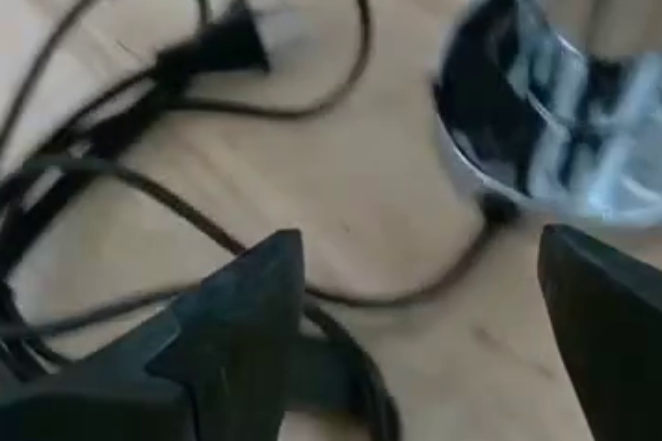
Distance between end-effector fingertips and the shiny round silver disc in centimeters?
roughly 8.6 centimeters
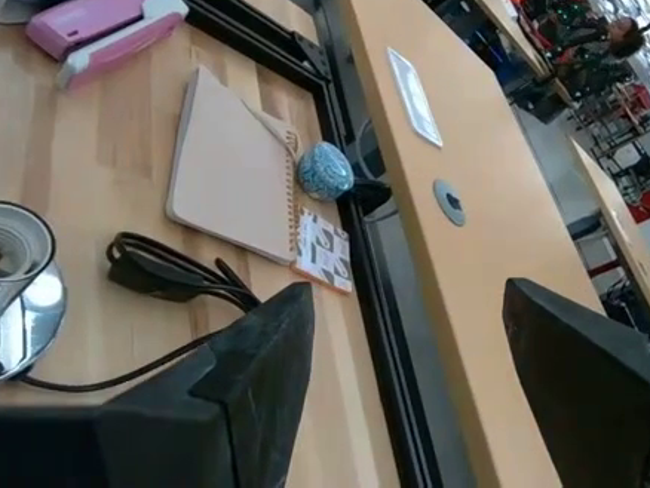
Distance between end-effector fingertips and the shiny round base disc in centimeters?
roughly 24.4 centimeters
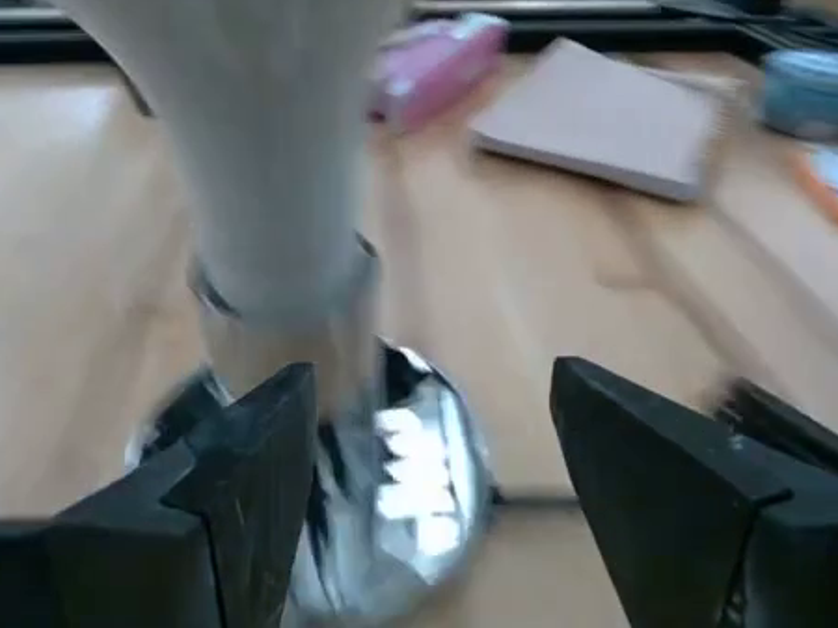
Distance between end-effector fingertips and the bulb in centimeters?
roughly 6.3 centimeters
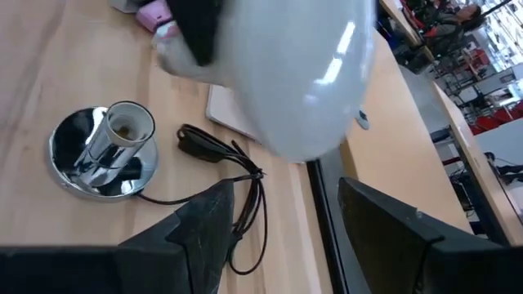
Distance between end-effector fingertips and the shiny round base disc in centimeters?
roughly 24.2 centimeters
